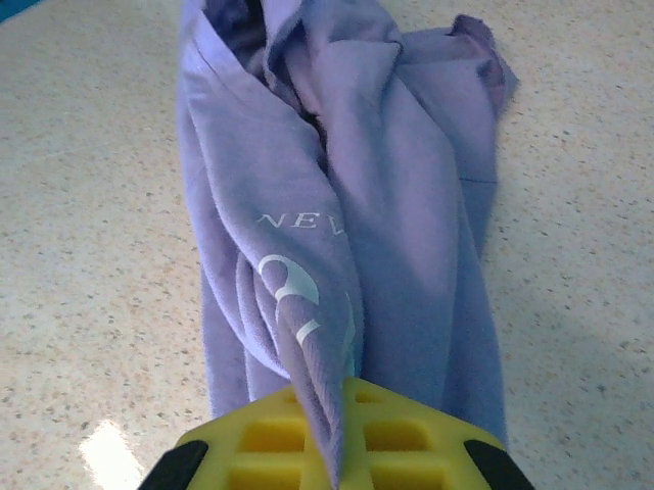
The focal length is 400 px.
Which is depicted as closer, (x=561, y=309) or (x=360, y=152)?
(x=360, y=152)

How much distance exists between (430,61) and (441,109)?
64 millimetres

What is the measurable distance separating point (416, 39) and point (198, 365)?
1.063ft

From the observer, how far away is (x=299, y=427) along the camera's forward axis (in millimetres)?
71

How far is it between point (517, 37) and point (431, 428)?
0.406m

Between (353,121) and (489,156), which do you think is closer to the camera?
(353,121)

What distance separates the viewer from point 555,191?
0.284 meters

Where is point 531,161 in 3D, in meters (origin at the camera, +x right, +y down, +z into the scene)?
(0.153, -0.066, 0.299)

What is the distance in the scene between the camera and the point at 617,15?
1.189ft

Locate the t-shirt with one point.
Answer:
(388,203)

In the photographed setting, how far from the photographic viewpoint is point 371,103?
0.651 ft

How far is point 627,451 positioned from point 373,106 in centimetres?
22.1

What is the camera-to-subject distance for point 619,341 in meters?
0.232

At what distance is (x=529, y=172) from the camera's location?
29.5 cm

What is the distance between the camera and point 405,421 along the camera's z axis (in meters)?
0.071

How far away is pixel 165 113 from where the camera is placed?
0.373 metres

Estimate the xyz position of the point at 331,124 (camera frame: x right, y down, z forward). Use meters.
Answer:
(0.001, -0.059, 0.187)

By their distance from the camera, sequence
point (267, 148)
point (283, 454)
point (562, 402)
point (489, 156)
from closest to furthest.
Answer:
point (283, 454) < point (267, 148) < point (562, 402) < point (489, 156)
